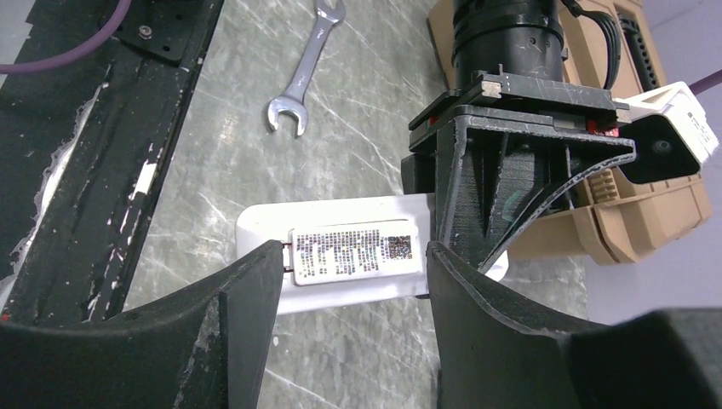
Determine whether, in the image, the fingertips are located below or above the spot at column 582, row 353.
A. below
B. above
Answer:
B
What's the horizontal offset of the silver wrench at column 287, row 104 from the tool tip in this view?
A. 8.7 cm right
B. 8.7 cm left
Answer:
B
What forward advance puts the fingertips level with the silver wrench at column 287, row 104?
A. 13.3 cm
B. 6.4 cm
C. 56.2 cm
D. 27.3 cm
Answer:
D
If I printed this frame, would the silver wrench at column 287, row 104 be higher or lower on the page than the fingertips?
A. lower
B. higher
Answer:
B
